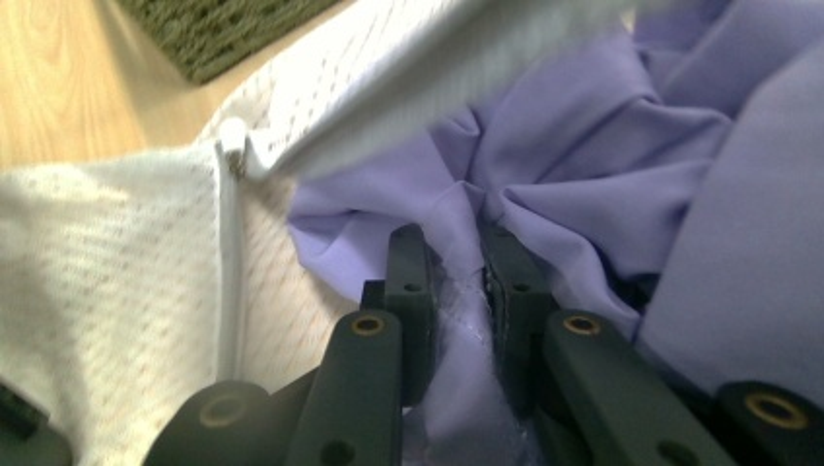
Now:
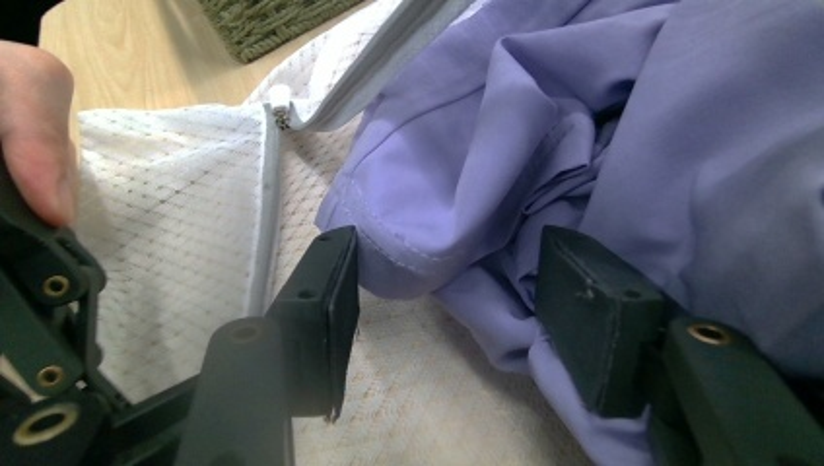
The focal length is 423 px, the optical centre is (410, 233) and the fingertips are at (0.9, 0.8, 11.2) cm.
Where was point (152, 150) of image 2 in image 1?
[87, 212]
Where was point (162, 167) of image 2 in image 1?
[101, 236]
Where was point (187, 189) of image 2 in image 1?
[134, 264]
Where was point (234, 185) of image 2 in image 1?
[188, 256]
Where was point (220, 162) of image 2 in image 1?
[169, 224]
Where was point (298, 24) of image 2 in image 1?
[258, 36]
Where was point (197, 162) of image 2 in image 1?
[142, 225]
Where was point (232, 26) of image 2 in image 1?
[179, 43]
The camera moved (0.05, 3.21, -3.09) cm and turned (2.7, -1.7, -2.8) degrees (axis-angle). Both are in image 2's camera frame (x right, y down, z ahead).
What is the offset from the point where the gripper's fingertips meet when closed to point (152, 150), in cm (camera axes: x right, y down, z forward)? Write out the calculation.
Match in image 1: (87, 212)
Lens distortion: small
Without the rotation = (87, 212) rotated by (-2.7, 1.7, 2.8) degrees = (108, 217)
Disparity in y = 217 - 150 = 67 px
Pixels from centre = 217 - 233 = -16 px
Depth = (focal length * move down - pixels from centre * move ahead) / disparity = (423 * 3.21 - (-16) * (-3.09)) / 67 = (1357.83 - 49.44) / 67 = 1308.39 / 67 = 19.5 cm
Right of the camera ~ -12.0 cm
Down from the camera ~ -3.9 cm
Offset = (right, down, depth) - fingertips = (-12.0, -3.9, 19.5) - (0.9, 0.8, 11.2) = (-12.9, -4.7, 8.3) cm
If I closed now, would that point be between the fingertips? no
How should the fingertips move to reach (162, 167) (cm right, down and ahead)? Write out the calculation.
Match in image 1: (101, 236)
Lens distortion: small
Without the rotation = (101, 236) rotated by (-2.7, 1.7, 2.8) degrees = (119, 241)
Disparity in y = 241 - 167 = 74 px
Pixels from centre = 241 - 233 = 8 px
Depth = (focal length * move down - pixels from centre * move ahead) / disparity = (423 * 3.21 - 8 * (-3.09)) / 74 = (1357.83 - (-24.72)) / 74 = 1382.55 / 74 = 18.7 cm
Right of the camera = (x - centre x) * depth / focal length = (162 - 410) * 18.7 / 423 = -11.0 cm
Down from the camera = (y - centre y) * depth / focal length = (167 - 233) * 18.7 / 423 = -2.9 cm
Offset = (right, down, depth) - fingertips = (-11.0, -2.9, 18.7) - (0.9, 0.8, 11.2) = (-11.9, -3.7, 7.5) cm
If I closed now, would that point be between the fingertips? no
